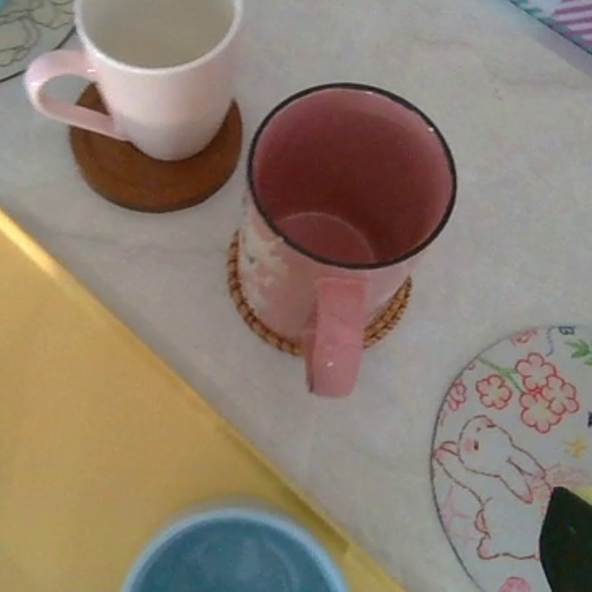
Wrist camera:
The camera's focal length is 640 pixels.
Query: If this photo were printed on thin paper and viewed from the front, which side would the white cup near (152, 39) be on, right or left?
1. left
2. right
Result: 1
Query: Which side edge of the image, left or right, would the white cup near (152, 39) reach first if pushed sideways along the shortest route out?
1. left
2. right
Result: 1
Query: Which way should the gripper drift, right or left, to steer clear of the bare floral coaster near (553, 444)?
1. right
2. left
Result: 2
